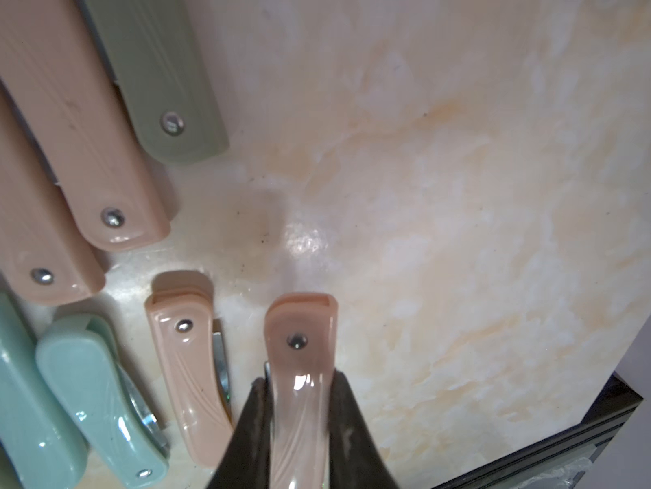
**Question:** Is distance camera to the surface at (94, 177) smaller than 30 mm?
**Answer:** Nope.

**Question:** Tell me how far into the scene the surface at (345, 323) sits, measured from the camera. Use millimeters. Just the number.
**Answer:** 136

**Question:** What distance separates the surface at (606, 251) from the camera (millimeters)? Just the number.
**Answer:** 187

**Question:** what's the real distance the surface at (95, 196) to the surface at (425, 245)
Use millimeters. Just the number.
**Answer:** 125

**Question:** Depth-wise, which is further back, the surface at (469, 134) or the surface at (95, 196)?
**Answer:** surface at (469, 134)

